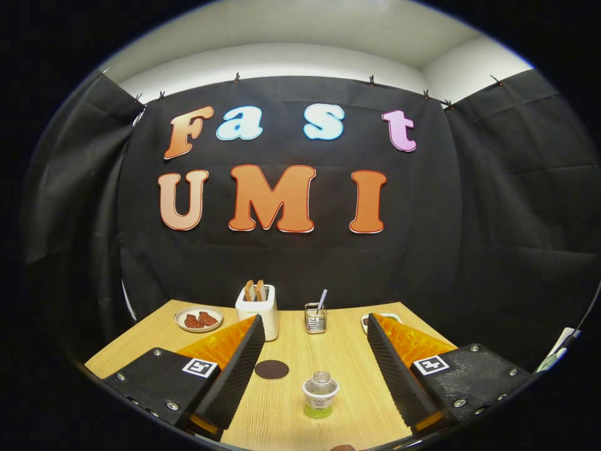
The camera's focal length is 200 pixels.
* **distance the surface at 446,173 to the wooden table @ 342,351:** 97.0cm
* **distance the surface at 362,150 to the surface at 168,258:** 107.6cm
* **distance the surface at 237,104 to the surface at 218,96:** 17.5cm
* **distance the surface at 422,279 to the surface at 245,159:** 97.9cm
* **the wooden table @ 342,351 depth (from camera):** 45.6cm
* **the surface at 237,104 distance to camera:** 82.5cm
